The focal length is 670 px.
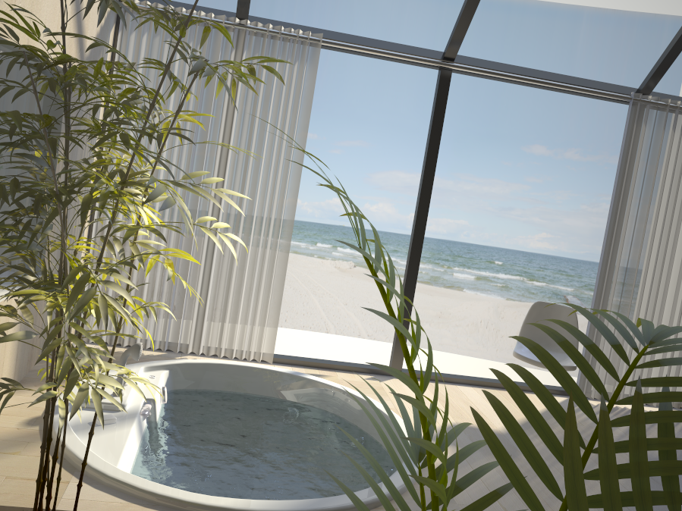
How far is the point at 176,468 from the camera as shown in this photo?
273 cm

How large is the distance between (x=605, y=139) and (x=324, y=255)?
6501mm

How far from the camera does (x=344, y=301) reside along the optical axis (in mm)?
15005

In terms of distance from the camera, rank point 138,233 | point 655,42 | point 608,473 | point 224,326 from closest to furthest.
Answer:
point 608,473
point 138,233
point 224,326
point 655,42

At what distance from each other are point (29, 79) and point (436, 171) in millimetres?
12530

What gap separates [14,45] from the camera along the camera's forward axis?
1.56 metres

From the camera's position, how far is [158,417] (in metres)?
3.19

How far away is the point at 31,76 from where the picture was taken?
1.34 m

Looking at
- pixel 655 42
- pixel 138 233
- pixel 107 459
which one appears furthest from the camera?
pixel 655 42

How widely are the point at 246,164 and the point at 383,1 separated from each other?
446 inches

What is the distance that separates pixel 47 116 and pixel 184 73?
8.95 ft

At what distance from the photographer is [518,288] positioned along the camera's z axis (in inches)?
584

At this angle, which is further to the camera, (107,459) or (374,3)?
(374,3)

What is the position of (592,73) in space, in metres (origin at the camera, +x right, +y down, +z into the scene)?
(5.33, -3.85, 14.15)

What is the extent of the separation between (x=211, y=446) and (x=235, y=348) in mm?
1311

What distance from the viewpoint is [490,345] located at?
592 inches

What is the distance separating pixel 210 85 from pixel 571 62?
12.1 m

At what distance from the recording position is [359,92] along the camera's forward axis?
14.4 metres

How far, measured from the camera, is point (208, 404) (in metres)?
3.45

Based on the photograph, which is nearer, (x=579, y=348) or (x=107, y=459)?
(x=107, y=459)

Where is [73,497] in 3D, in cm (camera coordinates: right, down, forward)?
(-86, 78, 219)

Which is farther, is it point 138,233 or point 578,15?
point 578,15

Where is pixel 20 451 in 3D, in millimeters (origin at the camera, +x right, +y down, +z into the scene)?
(-1152, 703, 2427)
